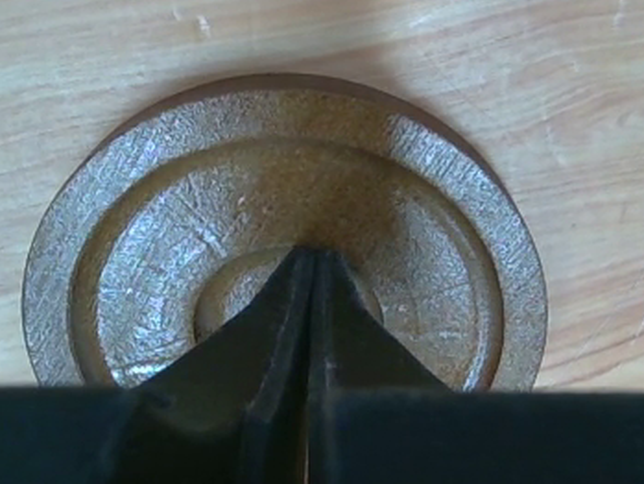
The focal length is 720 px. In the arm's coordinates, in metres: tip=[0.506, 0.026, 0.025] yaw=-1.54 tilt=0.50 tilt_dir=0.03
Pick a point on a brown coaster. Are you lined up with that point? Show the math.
Brown coaster: pixel (237, 170)
Going straight down, the gripper lands at: (315, 254)
Offset right in the image ≈ -0.015 m
Offset up in the image ≈ 0.022 m
Image right, in the arm's axes = (cos(yaw), sin(yaw)) = (cos(-1.54), sin(-1.54)) = (0.031, -1.000)
Image up, in the arm's axes = (-sin(yaw), cos(yaw)) = (1.000, 0.031)
Move = offset right × image right + offset up × image up = -0.015 × (0.031, -1.000) + 0.022 × (1.000, 0.031) = (0.022, 0.016) m
Goal = tip + move = (0.506, 0.026) + (0.022, 0.016) = (0.528, 0.042) m
Distance to move = √(0.022² + 0.016²) = 0.027 m
Lined up (within 0.02 m)? 0.027 ≥ 0.02, so no
